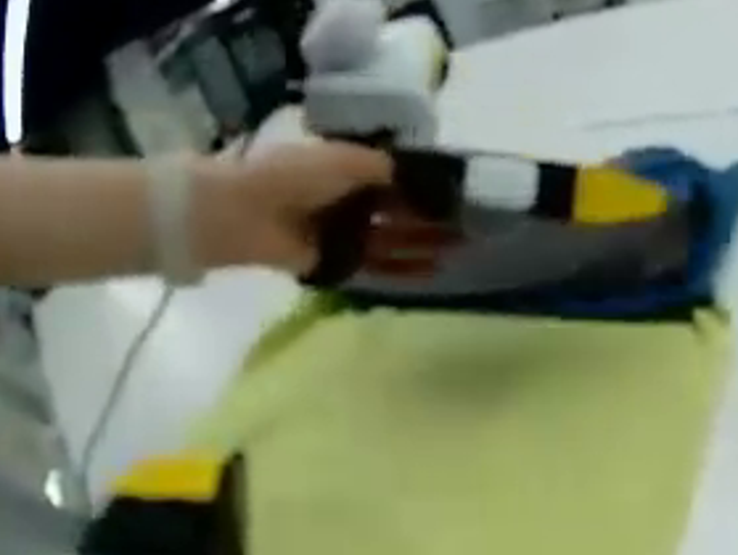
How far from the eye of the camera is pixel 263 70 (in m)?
5.290

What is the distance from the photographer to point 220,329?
0.567 m

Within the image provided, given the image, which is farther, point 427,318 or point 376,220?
point 427,318

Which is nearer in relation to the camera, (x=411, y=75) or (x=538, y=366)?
(x=411, y=75)

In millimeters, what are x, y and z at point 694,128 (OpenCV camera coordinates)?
(278, -129, 408)

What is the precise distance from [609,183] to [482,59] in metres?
0.957

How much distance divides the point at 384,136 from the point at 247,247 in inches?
3.52

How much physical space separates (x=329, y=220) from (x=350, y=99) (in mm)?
64

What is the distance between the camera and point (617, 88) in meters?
0.580

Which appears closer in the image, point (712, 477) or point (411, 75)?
point (712, 477)

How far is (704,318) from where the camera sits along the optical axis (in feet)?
0.780

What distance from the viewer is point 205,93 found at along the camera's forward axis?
5451 millimetres

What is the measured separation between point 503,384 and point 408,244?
0.092 meters

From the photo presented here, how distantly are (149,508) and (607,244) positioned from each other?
276mm

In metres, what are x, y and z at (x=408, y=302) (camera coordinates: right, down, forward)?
(0.029, 0.019, 0.414)

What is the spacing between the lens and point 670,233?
26.9cm

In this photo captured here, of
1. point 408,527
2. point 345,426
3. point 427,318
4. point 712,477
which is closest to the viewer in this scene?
point 712,477

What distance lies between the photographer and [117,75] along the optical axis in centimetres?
502.9

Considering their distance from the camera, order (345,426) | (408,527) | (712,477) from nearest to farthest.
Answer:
(712,477), (408,527), (345,426)

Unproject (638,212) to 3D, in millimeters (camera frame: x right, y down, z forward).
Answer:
(130, -30, 246)

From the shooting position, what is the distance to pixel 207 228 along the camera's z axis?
0.898 ft

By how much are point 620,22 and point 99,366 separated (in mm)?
1022

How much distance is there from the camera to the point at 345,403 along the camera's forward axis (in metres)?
0.354
